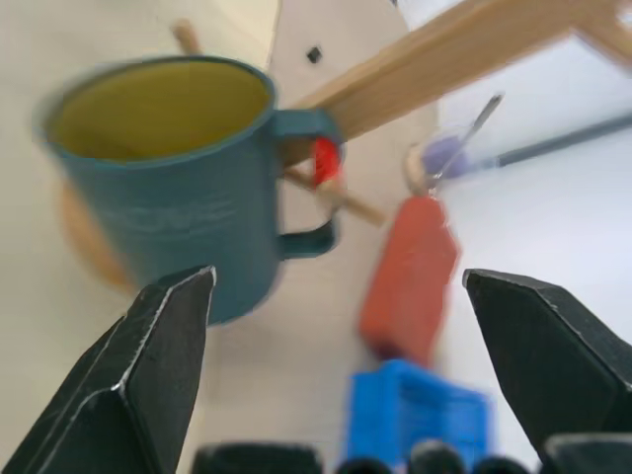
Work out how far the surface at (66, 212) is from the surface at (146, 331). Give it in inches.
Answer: 8.1 inches
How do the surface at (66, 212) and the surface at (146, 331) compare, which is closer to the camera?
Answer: the surface at (146, 331)
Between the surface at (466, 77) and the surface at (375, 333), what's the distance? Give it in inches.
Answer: 12.3 inches
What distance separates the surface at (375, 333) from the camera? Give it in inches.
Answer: 16.3 inches
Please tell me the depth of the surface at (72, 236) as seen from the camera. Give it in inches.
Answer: 9.1 inches
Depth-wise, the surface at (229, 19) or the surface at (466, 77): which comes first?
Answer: the surface at (466, 77)
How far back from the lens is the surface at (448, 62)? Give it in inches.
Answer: 5.8 inches
